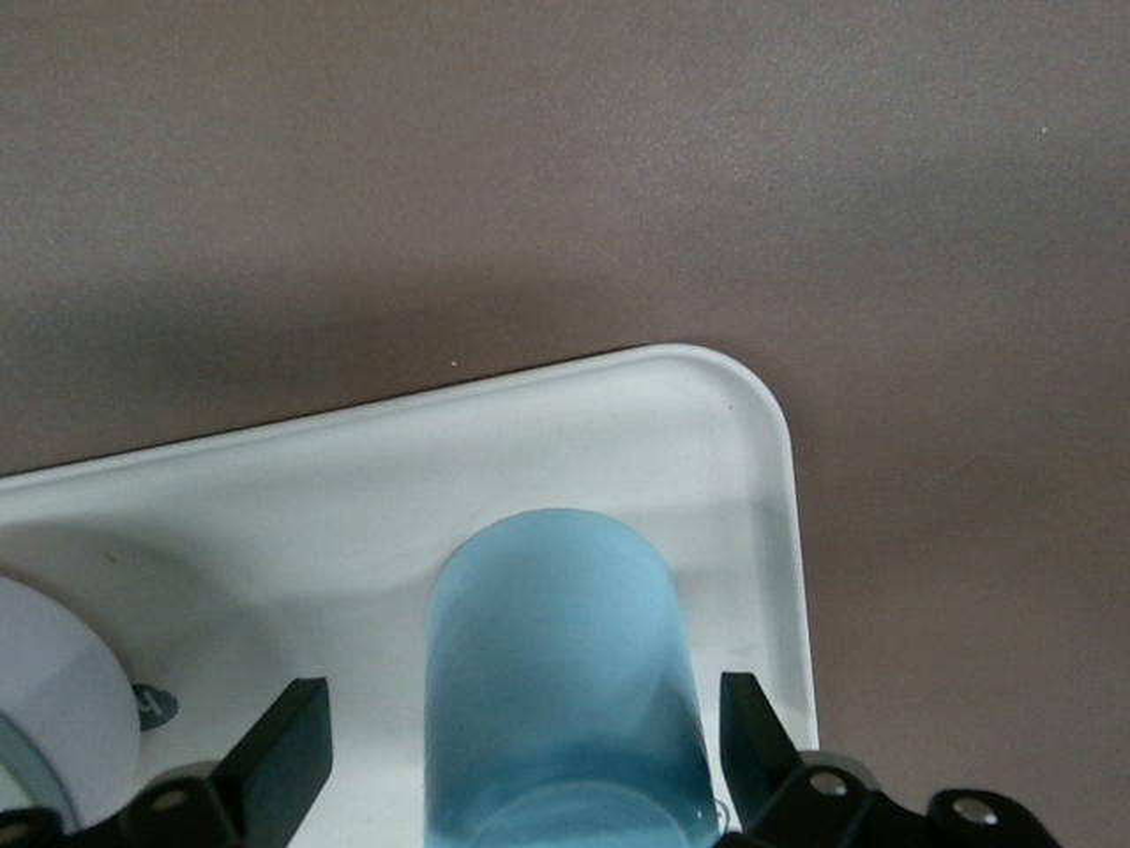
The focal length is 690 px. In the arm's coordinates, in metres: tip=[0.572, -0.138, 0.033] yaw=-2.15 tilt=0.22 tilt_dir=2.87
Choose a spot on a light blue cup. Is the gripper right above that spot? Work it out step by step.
Light blue cup: pixel (562, 728)
Where the gripper would land: (525, 600)
Error right in the picture ≈ 0.007 m
Error up in the picture ≈ 0.017 m, after correcting for the viewing angle (in raw pixels, the point is below the landing spot)
Picture right, in the arm's axes = (cos(yaw), sin(yaw)) = (cos(-2.15), sin(-2.15)) = (-0.547, -0.837)
Picture up, in the arm's axes = (-sin(yaw), cos(yaw)) = (0.837, -0.547)
Move = error right × picture right + error up × picture up = 0.007 × (-0.547, -0.837) + 0.017 × (0.837, -0.547) = (0.010, -0.015) m
New position = tip + move = (0.572, -0.138) + (0.010, -0.015) = (0.582, -0.153) m
Distance to move = √(0.010² + (-0.015)²) = 0.018 m
Lined up (within 0.02 m)? 0.018 < 0.02, so yes
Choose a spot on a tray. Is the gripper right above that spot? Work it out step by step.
Tray: pixel (244, 560)
Where the gripper would land: (525, 600)
Error right in the picture ≈ -0.078 m
Error up in the picture ≈ 0.018 m
Picture right, in the arm's axes = (cos(yaw), sin(yaw)) = (cos(-2.15), sin(-2.15)) = (-0.547, -0.837)
Picture up, in the arm's axes = (-sin(yaw), cos(yaw)) = (0.837, -0.547)
Move = error right × picture right + error up × picture up = -0.078 × (-0.547, -0.837) + 0.018 × (0.837, -0.547) = (0.058, 0.055) m
New position = tip + move = (0.572, -0.138) + (0.058, 0.055) = (0.630, -0.083) m
Distance to move = √(0.058² + 0.055²) = 0.080 m
Lined up (within 0.02 m)? 0.080 ≥ 0.02, so no
